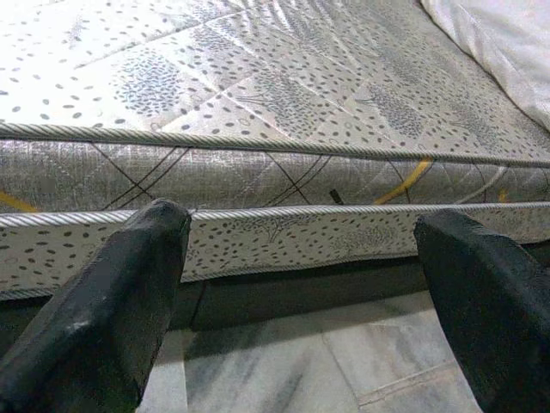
the marble floor located at (284, 370) range from camera: 64.5 cm
the spot at pixel (528, 109)/the spot at pixel (51, 169) farther from lens: the spot at pixel (528, 109)
closer to camera (the spot at pixel (365, 111) vs the spot at pixel (66, 64)): the spot at pixel (66, 64)
range to the spot at pixel (350, 231): 45.5 cm
the spot at pixel (426, 96) range from camera: 52.3 cm
depth of the spot at pixel (50, 33): 34.0 cm
the spot at pixel (50, 33) to the marble floor located at (284, 370) dist: 60.9 cm
the spot at pixel (350, 231) / the spot at pixel (51, 169) distance: 33.4 cm
